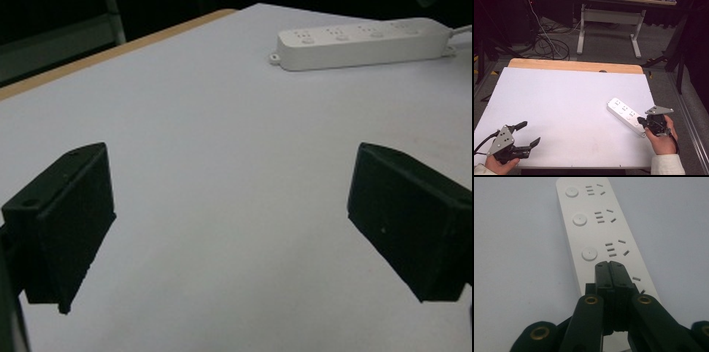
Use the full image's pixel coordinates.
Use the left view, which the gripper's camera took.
Of pixel (400, 36) and pixel (151, 131), nearest the camera position is pixel (151, 131).
Of pixel (84, 197) and pixel (370, 43), nearest the camera position is pixel (84, 197).
Of the strip at (362, 43) and pixel (193, 288), nearest the camera position is pixel (193, 288).
Of pixel (325, 51) and pixel (92, 305), nearest the camera position is pixel (92, 305).
The 3D distance between the strip at (362, 43) and pixel (193, 288) comes to 0.36 m.
The actual distance between pixel (84, 197) and pixel (400, 36) is close to 0.44 m.
